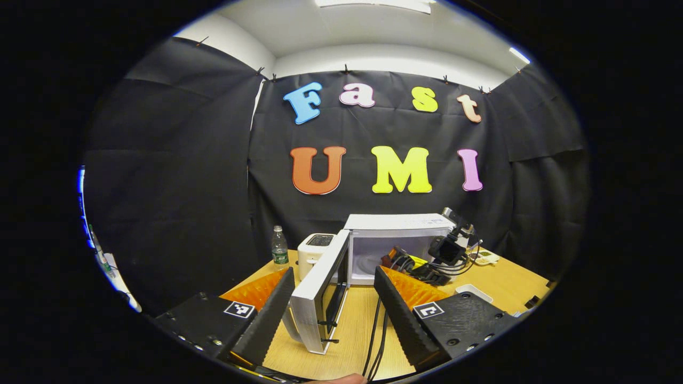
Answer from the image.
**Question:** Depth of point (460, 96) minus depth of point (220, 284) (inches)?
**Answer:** 6.6 inches.

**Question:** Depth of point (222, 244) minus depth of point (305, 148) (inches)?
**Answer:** -8.8 inches.

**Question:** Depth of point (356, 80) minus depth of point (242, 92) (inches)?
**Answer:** 6.7 inches.

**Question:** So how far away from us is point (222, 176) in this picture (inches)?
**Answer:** 27.4 inches.

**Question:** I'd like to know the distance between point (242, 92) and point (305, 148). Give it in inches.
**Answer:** 23.1 inches.

